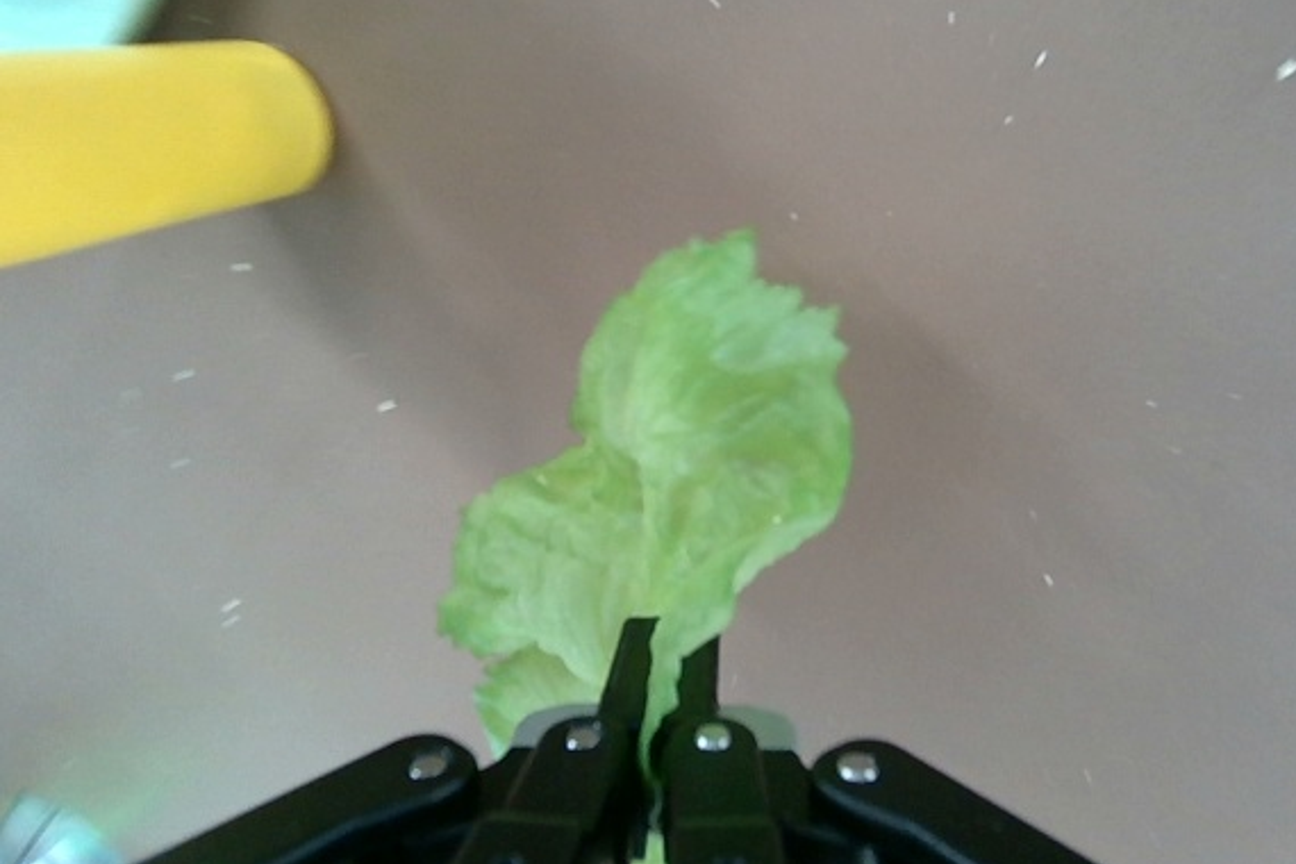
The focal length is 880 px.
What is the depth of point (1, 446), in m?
0.382
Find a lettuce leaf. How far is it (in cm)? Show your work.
Pixel: (680, 464)
Edges: (477, 708), (810, 305)
Size in the image = √((810 − 477)² + (708 − 305)²) = 523 px
Actual size ≈ 11.3 cm
Distance = focal length × actual size / size in the image = 880 × 11.3 / 523 = 19.0 cm
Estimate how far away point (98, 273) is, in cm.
32.6
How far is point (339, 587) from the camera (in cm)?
34.9
